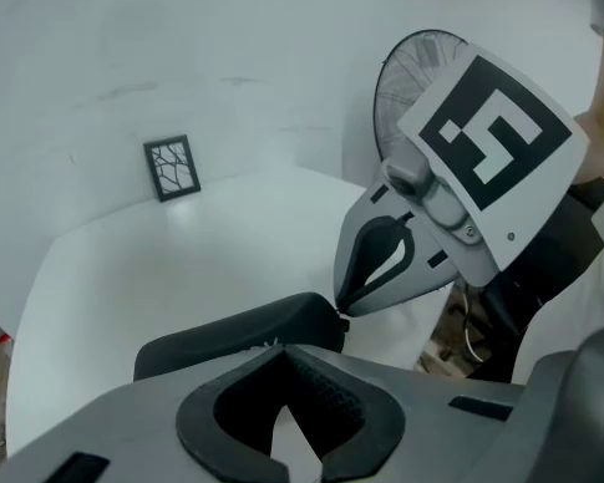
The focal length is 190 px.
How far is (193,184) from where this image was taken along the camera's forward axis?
1.390 ft

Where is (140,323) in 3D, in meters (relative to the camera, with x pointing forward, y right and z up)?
(0.150, -0.175, -0.088)

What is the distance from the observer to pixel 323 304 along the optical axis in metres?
0.143

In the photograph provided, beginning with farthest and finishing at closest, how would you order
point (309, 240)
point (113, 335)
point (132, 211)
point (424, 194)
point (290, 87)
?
point (290, 87) → point (132, 211) → point (309, 240) → point (113, 335) → point (424, 194)

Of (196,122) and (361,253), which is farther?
(196,122)

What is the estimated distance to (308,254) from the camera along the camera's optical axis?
0.270 metres

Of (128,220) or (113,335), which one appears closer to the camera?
(113,335)

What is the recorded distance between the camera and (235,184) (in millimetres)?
483

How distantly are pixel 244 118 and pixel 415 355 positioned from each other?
0.636 meters

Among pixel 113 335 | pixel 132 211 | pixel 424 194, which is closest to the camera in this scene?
pixel 424 194

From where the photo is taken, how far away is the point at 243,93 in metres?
0.446

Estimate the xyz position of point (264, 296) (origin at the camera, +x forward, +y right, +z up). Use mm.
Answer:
(203, -42, -63)

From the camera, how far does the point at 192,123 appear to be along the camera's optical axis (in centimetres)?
39.1

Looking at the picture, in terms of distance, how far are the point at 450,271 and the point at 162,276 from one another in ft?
0.977

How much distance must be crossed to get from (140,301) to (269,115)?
0.605 metres

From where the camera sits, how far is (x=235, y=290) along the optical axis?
0.675 ft

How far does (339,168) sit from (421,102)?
0.863m

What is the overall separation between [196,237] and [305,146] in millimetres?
577

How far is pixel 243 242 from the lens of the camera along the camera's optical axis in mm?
282

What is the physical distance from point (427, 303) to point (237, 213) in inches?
13.49

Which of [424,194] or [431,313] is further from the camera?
[431,313]

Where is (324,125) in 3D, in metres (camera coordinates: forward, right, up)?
(0.707, 0.098, 0.473)

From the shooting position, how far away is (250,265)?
24.2 cm
